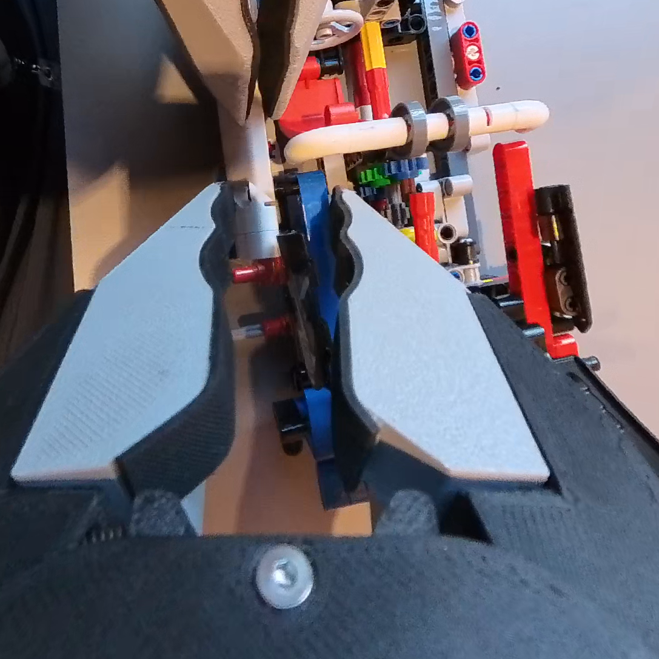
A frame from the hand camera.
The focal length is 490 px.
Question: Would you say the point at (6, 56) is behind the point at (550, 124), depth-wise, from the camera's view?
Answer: no

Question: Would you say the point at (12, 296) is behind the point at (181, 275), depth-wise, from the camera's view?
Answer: yes

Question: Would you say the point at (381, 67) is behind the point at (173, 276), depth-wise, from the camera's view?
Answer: yes

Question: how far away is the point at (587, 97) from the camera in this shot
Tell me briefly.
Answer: The point at (587, 97) is at a depth of 8.1 inches.

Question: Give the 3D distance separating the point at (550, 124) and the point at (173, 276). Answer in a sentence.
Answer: The actual distance between the point at (550, 124) and the point at (173, 276) is close to 7.2 inches.

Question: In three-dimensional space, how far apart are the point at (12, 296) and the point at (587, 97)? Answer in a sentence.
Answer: A string stretched from the point at (12, 296) to the point at (587, 97) would measure 10.7 inches.

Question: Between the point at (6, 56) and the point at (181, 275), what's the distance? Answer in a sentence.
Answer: Taking depth into account, the point at (6, 56) and the point at (181, 275) are 6.0 inches apart.

